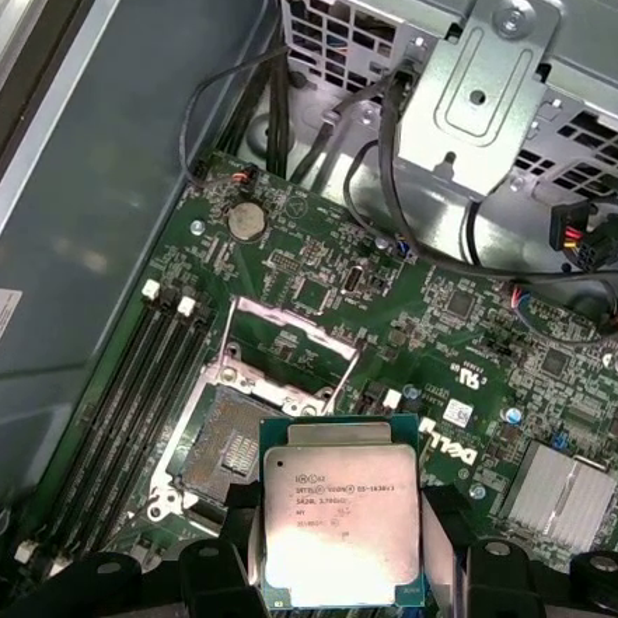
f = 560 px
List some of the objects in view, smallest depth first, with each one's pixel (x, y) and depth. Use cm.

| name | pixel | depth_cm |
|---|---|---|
| black cable connector | [576, 216] | 26.1 |
| silver heatsink | [564, 499] | 28.1 |
| silver metal bracket | [167, 498] | 28.9 |
| black RAM slot | [173, 387] | 29.4 |
| black RAM slot | [118, 398] | 29.6 |
| black RAM slot | [166, 358] | 29.6 |

